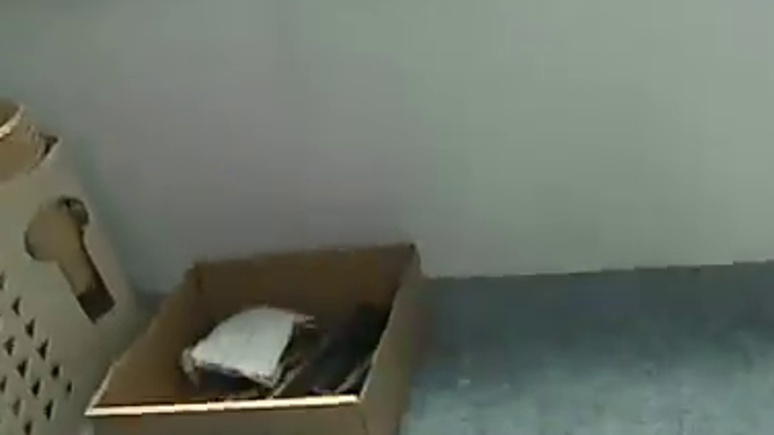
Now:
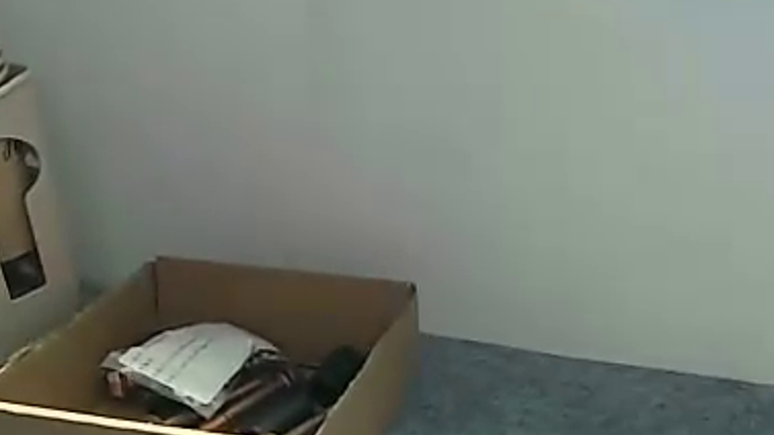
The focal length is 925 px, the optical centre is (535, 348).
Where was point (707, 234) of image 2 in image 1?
[647, 153]
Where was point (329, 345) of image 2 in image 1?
[353, 304]
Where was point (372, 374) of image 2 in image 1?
[397, 324]
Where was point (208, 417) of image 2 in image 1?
[272, 386]
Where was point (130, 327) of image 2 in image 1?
[189, 325]
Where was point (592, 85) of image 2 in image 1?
[525, 47]
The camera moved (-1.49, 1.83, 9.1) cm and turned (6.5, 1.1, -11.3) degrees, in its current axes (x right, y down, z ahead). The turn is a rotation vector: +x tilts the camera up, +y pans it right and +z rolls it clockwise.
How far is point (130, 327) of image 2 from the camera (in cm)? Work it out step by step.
In image 1: (189, 325)
Lens distortion: small
With the camera's turn undone = (189, 325) rotated by (-6.5, -1.1, 11.3) degrees = (170, 360)
Shift in x = 170 - 130 = 40 px
Pixels from centre = 170 - 535 = -365 px
Depth = (focal length · move right - pixels from centre · move ahead) / shift = (925 · (-1.49) - (-365) · 9.1) / 40 = (-1378.25 - (-3321.5)) / 40 = 1943.25 / 40 = 48.6 cm
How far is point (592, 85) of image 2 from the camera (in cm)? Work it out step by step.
In image 1: (525, 47)
Lens distortion: small
With the camera's turn undone = (525, 47) rotated by (-6.5, -1.1, 11.3) degrees = (555, 161)
Shift in y = 161 - 85 = 76 px
Pixels from centre = 161 - 348 = -187 px
Depth = (focal length · move down - pixels from centre · move ahead) / shift = (925 · 1.83 - (-187) · 9.1) / 76 = (1692.75 - (-1701.7)) / 76 = 3394.45 / 76 = 44.7 cm
